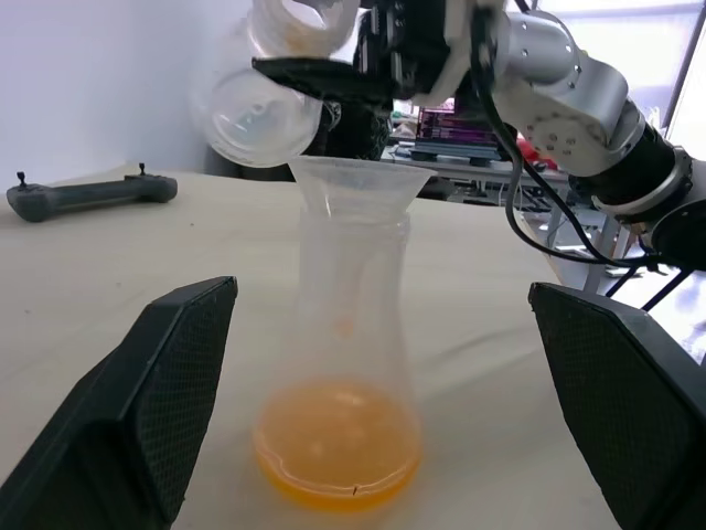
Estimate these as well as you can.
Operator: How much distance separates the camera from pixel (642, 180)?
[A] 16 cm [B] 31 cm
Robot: B
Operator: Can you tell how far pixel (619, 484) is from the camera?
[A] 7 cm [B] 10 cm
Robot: A
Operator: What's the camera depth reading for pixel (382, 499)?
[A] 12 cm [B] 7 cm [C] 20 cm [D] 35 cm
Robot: C
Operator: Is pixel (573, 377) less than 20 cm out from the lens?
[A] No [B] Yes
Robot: B
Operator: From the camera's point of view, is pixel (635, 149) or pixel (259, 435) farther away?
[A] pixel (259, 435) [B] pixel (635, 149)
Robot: B
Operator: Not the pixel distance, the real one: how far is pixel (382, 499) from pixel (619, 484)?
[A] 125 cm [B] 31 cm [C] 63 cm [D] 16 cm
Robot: D
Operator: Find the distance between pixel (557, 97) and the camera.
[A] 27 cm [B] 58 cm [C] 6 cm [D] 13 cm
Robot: A
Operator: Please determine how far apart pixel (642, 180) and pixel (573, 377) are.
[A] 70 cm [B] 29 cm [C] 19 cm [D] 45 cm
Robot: B
